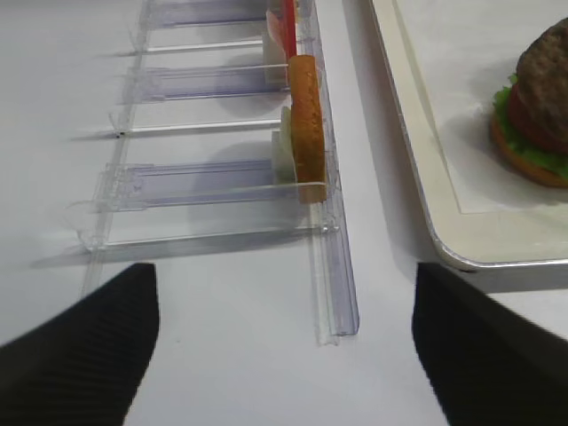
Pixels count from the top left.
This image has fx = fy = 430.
How much must you move, and which ways, to put your fingers on the patty? Reply in plain English.
19.7 cm to the right, 3.8 cm up and 23.9 cm forward to get there.

